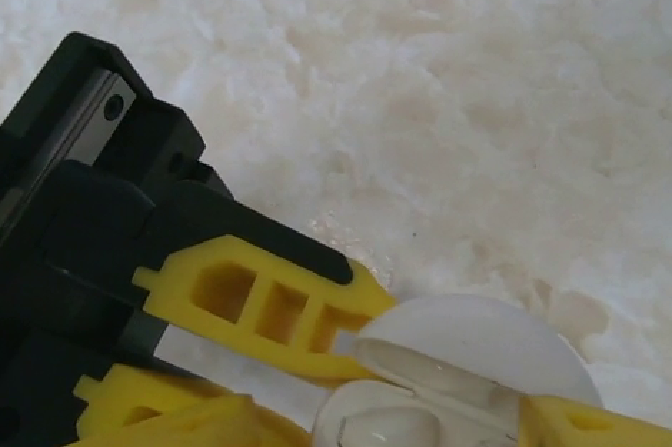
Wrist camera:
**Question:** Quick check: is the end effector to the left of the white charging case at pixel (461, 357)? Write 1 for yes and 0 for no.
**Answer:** 1

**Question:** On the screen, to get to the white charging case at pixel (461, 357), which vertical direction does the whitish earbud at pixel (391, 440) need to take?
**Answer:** Up.

